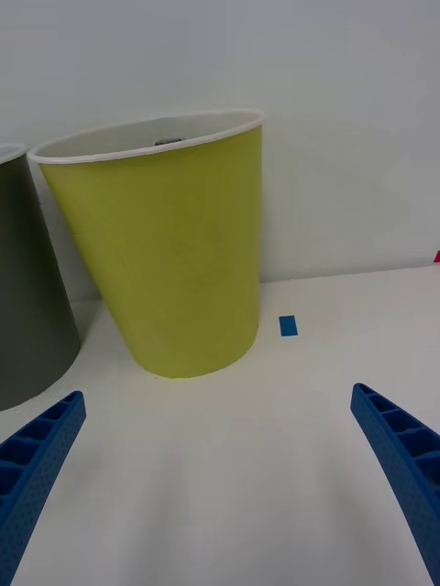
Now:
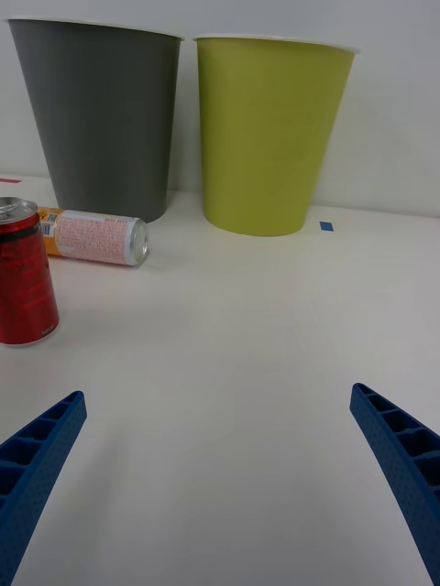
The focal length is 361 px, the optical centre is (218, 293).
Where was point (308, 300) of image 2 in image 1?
[261, 539]
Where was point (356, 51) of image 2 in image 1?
[260, 122]
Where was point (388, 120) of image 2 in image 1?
[338, 167]
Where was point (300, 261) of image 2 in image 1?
[251, 425]
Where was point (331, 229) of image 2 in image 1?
[293, 329]
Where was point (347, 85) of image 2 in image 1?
[273, 138]
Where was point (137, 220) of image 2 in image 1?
out of view
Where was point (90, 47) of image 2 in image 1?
out of view
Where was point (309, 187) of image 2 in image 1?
[248, 298]
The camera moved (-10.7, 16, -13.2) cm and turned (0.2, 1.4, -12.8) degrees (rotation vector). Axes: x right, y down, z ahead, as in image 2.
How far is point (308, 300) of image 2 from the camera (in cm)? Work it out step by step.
Match in image 1: (261, 539)
Lens distortion: small
Corrected for the turn = (261, 539) rotated by (-0.2, -1.4, 12.8) degrees = (197, 543)
Disparity in y = 543 - 300 = 243 px
Pixels from centre = 543 - 293 = 250 px
Depth = (focal length * move down - pixels from centre * move ahead) / disparity = (361 * 16 - 250 * (-13.2)) / 243 = (5776 - (-3300)) / 243 = 9076 / 243 = 37.3 cm
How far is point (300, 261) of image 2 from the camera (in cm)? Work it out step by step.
Match in image 1: (251, 425)
Lens distortion: small
Corrected for the turn = (251, 425) rotated by (-0.2, -1.4, 12.8) degrees = (212, 429)
Disparity in y = 429 - 261 = 168 px
Pixels from centre = 429 - 293 = 136 px
Depth = (focal length * move down - pixels from centre * move ahead) / disparity = (361 * 16 - 136 * (-13.2)) / 168 = (5776 - (-1795.2)) / 168 = 7571.2 / 168 = 45.1 cm
